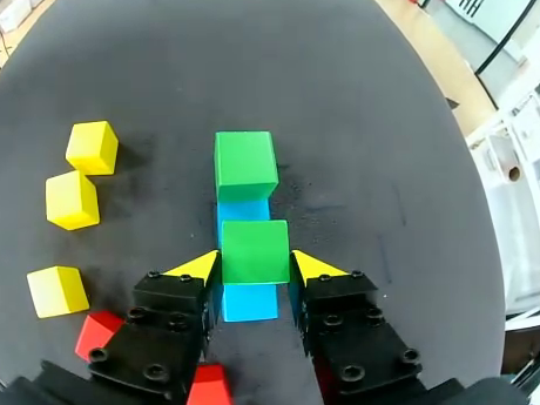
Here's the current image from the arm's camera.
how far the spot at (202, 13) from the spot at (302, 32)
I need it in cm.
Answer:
13.5 cm
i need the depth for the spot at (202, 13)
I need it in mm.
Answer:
242 mm
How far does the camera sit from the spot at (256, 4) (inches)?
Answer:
10.6 in
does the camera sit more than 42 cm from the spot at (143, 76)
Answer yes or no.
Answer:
No
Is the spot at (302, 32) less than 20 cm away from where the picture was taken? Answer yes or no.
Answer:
No
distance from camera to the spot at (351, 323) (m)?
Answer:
0.072 m
